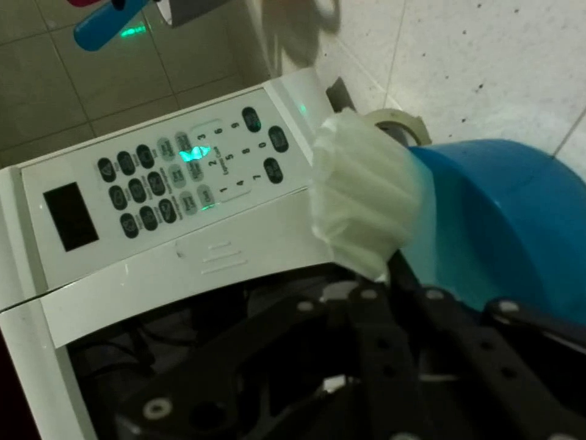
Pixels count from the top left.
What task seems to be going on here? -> Moving a cupcake liner
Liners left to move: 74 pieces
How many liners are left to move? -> There are 74 pieces left to move.
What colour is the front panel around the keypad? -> White
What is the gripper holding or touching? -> A pale, fluted paper liner
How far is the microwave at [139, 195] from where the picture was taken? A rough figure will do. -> 28 cm
